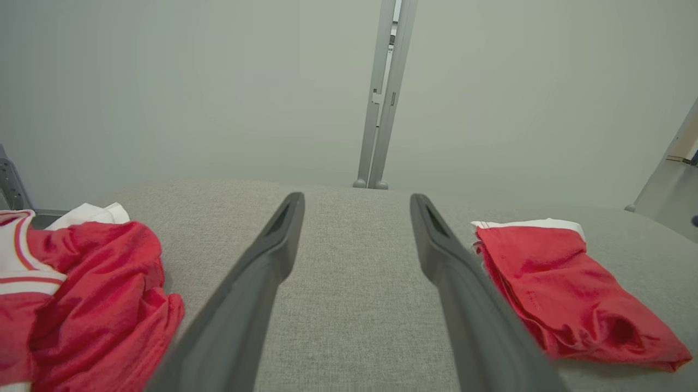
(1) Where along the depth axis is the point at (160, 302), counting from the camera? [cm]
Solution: 20.7 centimeters
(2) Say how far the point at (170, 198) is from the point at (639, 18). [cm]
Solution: 115.7 centimeters
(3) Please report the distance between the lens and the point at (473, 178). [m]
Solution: 0.830 meters
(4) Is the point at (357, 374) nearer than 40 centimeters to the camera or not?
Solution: yes
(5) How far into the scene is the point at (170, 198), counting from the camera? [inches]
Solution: 15.1 inches
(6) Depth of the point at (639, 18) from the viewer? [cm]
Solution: 65.1 centimeters
